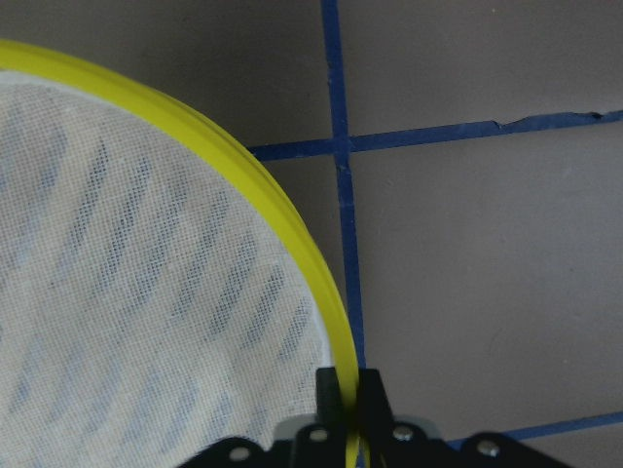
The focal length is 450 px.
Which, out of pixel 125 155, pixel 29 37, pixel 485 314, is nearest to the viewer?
pixel 125 155

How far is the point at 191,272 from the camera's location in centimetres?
16.4

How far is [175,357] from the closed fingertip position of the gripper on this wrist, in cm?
6.5

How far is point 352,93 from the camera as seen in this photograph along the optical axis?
11.07 inches

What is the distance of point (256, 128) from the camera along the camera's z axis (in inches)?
11.05

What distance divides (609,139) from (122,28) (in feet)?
1.042

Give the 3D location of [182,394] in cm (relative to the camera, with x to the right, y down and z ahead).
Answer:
(-5.0, 6.1, 17.1)

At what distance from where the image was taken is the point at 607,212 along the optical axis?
1.031 feet

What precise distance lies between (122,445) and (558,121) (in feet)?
1.005

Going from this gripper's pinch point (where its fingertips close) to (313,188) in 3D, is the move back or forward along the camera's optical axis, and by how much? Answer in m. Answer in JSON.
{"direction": "forward", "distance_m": 0.132}

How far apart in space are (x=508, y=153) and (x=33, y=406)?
0.959 ft

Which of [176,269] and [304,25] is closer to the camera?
[176,269]

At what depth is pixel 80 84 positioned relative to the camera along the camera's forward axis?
0.355 feet

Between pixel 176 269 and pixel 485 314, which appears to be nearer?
pixel 176 269

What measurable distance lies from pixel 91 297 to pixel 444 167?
0.729 feet

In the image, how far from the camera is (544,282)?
321 millimetres

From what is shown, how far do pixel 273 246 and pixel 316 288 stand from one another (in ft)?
0.120

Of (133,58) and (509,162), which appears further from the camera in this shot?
(509,162)

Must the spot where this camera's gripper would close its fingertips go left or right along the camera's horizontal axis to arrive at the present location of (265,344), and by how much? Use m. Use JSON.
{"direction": "left", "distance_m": 0.029}

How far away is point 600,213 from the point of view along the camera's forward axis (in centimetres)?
31.4

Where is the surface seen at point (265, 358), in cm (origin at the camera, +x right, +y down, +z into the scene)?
(-1.7, 4.5, 16.4)

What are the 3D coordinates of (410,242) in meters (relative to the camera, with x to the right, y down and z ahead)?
(0.065, 0.006, 0.306)

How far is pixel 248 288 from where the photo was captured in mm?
161

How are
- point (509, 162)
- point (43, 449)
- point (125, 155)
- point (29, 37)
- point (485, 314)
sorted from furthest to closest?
1. point (485, 314)
2. point (509, 162)
3. point (29, 37)
4. point (43, 449)
5. point (125, 155)

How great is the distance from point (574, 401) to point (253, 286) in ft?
1.015

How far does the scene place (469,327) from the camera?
0.324 metres

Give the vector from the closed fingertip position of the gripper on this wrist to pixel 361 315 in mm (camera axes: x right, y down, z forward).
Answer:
(22, -1, 155)
